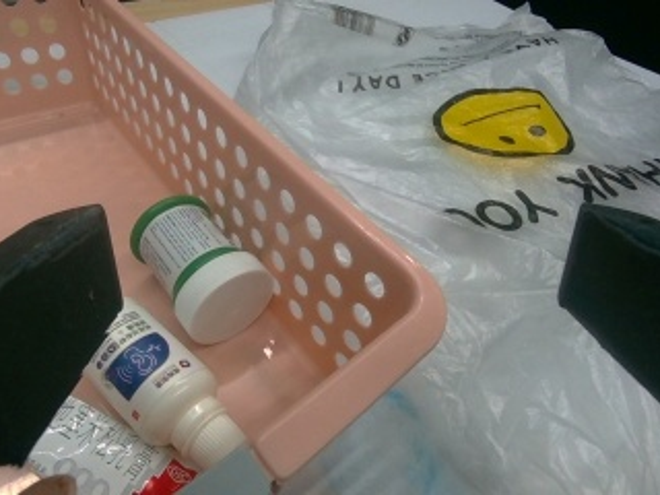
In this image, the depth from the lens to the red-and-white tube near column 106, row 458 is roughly 14 centimeters.
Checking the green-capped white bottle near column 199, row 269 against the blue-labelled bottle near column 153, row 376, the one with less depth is the blue-labelled bottle.
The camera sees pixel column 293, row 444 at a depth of 9 centimeters.
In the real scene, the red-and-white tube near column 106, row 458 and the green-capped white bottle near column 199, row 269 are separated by 7 centimeters, point to point.
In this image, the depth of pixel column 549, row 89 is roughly 41 centimeters.
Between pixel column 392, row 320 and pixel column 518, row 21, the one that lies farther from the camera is pixel column 518, row 21.
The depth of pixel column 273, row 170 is 16 centimeters.
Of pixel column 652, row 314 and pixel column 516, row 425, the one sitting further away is pixel column 516, row 425.
